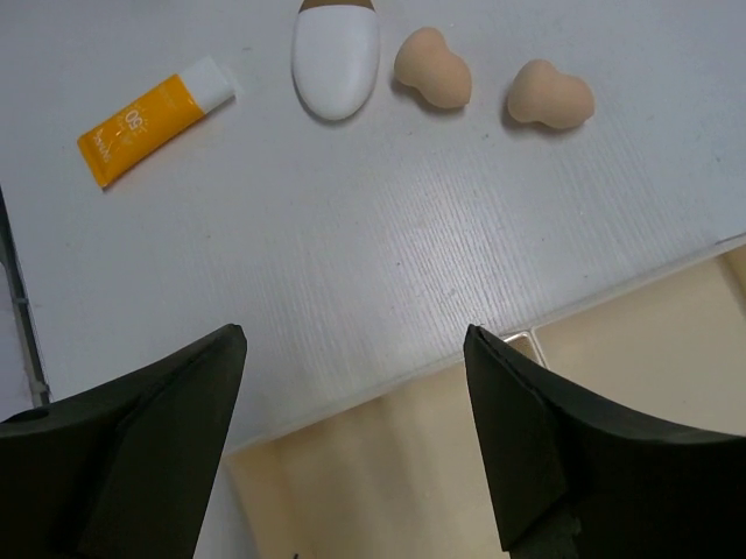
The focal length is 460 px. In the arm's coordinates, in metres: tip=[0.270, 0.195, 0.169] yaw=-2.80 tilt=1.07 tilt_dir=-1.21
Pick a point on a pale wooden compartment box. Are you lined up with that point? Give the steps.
Pale wooden compartment box: at (381, 480)
Going straight down, the gripper lands at: (369, 353)
Offset right in the picture ~ 0.009 m
Offset up in the picture ~ -0.079 m
Picture right, in the arm's axes = (cos(yaw), sin(yaw)) = (cos(-2.80), sin(-2.80)) = (-0.942, -0.335)
Picture up, in the arm's axes = (-sin(yaw), cos(yaw)) = (0.335, -0.942)
Move = offset right * picture right + offset up * picture up = 0.009 * (-0.942, -0.335) + (-0.079) * (0.335, -0.942) = (-0.035, 0.071) m
Goal = tip + move = (0.270, 0.195) + (-0.035, 0.071) = (0.235, 0.266) m
Length of the move = sqrt((-0.035)**2 + 0.071**2) = 0.079 m
Lined up (within 0.02 m)? 0.079 >= 0.02, so no
